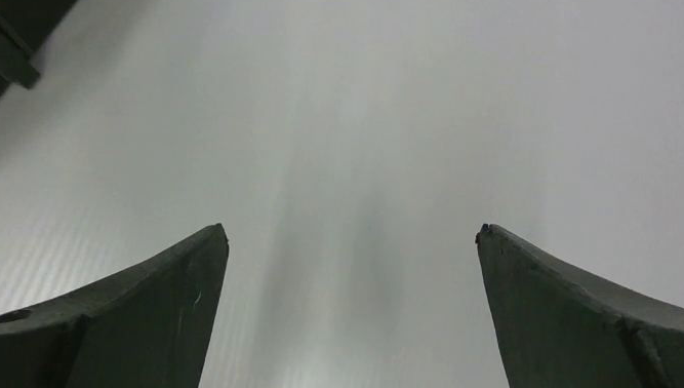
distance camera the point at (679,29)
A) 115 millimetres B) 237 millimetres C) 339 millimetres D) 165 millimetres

C

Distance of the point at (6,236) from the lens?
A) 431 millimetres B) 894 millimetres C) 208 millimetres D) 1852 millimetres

C

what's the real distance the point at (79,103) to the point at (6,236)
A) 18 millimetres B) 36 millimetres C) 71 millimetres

C

